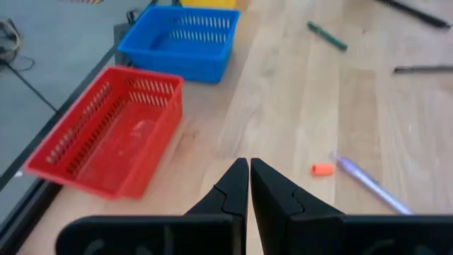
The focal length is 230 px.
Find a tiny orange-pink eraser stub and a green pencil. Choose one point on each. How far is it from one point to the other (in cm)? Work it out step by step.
Tiny orange-pink eraser stub: at (323, 169), depth ≈ 24.8 cm
Green pencil: at (313, 27), depth ≈ 38.9 cm
Difference across the image ≈ 22.3 cm
Depth difference = 38.9 − 24.8 = 14.1 cm
Straight-line distance = √(difference across the image² + depth difference²) = √(22.3² + 14.1²) = 26.4 cm
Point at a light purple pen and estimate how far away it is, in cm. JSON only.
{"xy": [347, 166], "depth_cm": 25.1}
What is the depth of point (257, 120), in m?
0.297
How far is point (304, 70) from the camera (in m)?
0.340
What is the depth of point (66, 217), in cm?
24.7
